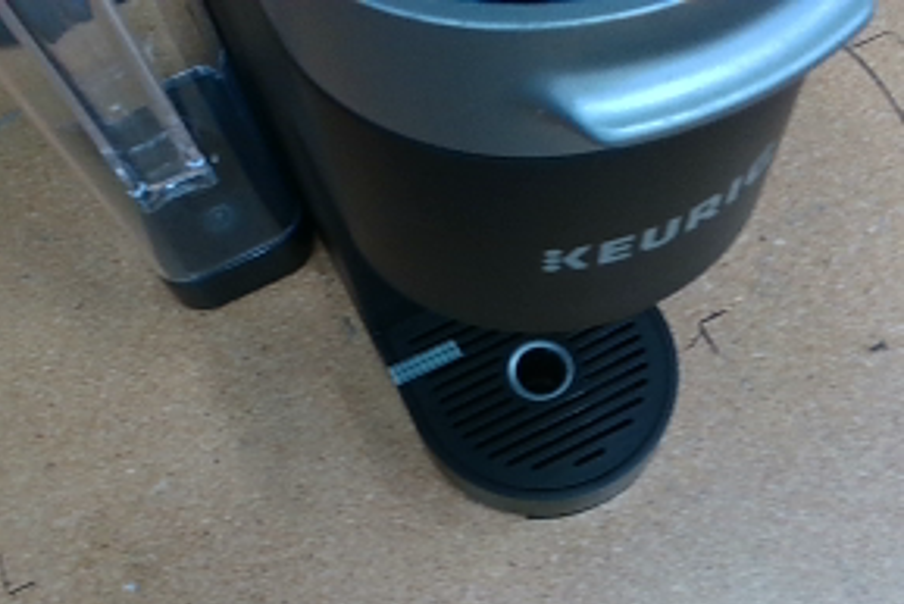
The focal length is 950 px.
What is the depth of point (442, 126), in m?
0.172
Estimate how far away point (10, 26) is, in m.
0.254
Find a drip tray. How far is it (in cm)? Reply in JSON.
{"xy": [545, 427], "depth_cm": 41.0}
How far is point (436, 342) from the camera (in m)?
0.432
